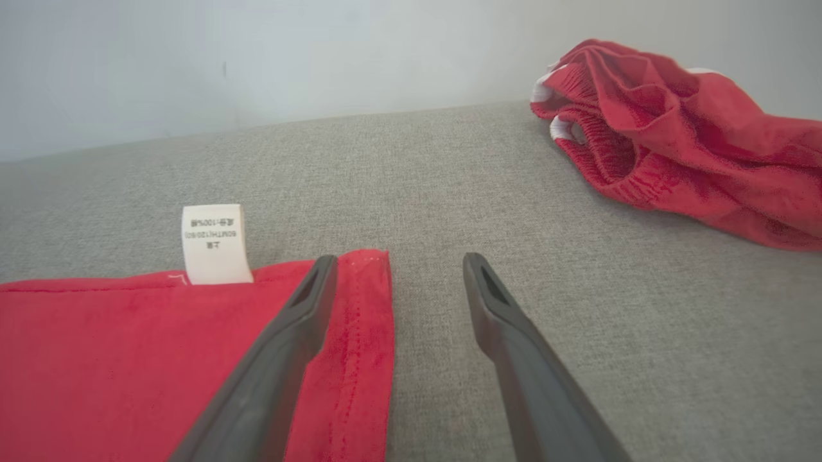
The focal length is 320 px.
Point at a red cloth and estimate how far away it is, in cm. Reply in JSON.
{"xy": [683, 151], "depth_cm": 13.1}
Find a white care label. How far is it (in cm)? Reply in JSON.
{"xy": [212, 222], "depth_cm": 12.1}
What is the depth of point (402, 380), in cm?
11.5
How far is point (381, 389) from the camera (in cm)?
10.9
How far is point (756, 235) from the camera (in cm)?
14.9
